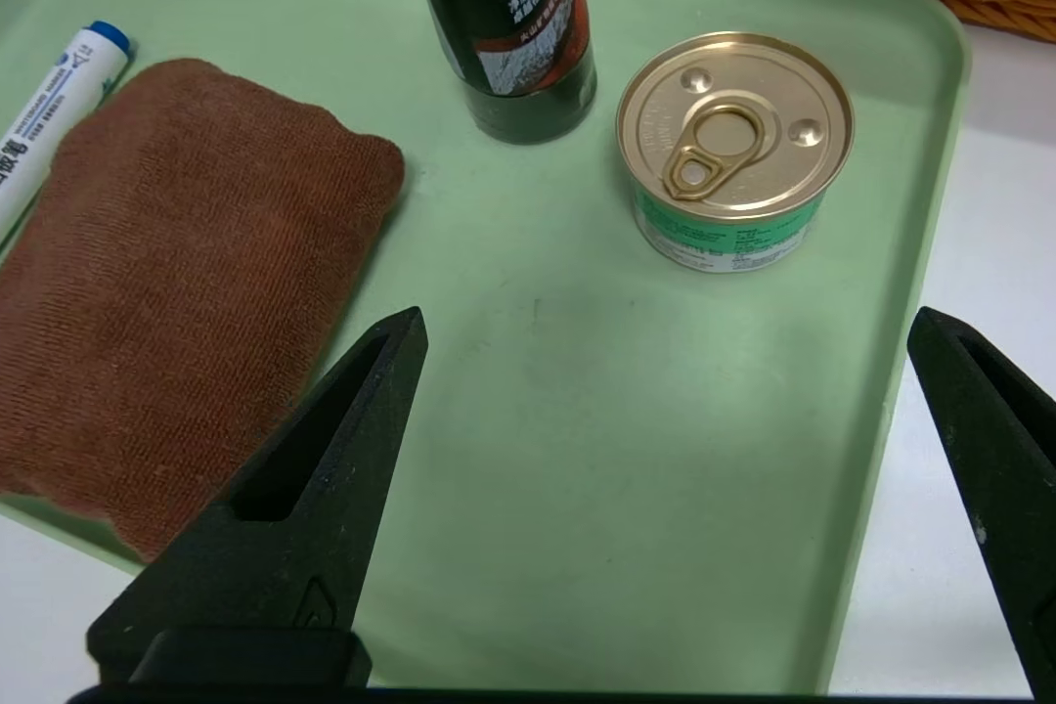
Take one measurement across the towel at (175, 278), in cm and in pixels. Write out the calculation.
Real span: about 12.3 cm
Edge pixels: (63, 509), (267, 89)
Span in pixels = sqrt((267 - 63)^2 + (509 - 89)^2) = 467 px
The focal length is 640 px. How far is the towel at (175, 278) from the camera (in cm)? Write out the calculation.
Distance from the camera = focal length * real span / span in pixels = 640 * 12.3 / 467 = 16.9 cm
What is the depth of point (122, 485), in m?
0.148
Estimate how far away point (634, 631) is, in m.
0.169
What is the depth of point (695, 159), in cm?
17.8
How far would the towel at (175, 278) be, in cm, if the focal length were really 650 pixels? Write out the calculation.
Distance from the camera = focal length * real span / span in pixels = 650 * 12.3 / 467 = 17.1 cm
